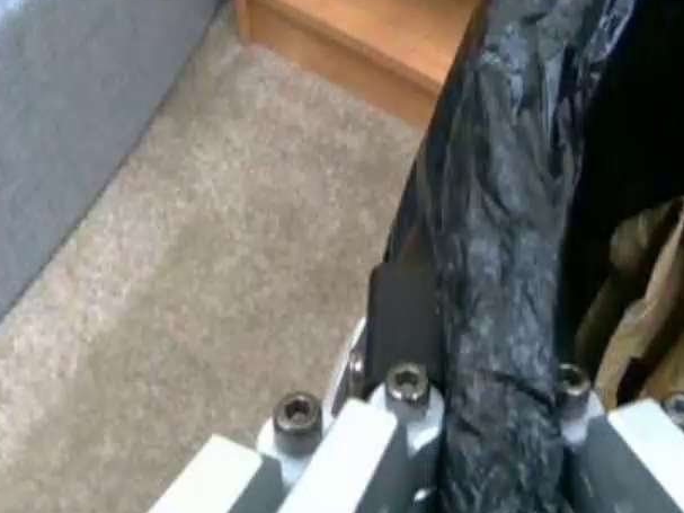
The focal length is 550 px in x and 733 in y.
From the lens, the wrinkly black plastic bag at x=502, y=187 is about 101 millimetres away.
From the lens, the spot at x=78, y=385 is about 471 millimetres away.
From the lens, the spot at x=82, y=425 is about 455 millimetres away.
From the lens, the spot at x=401, y=503 is about 86 millimetres away.
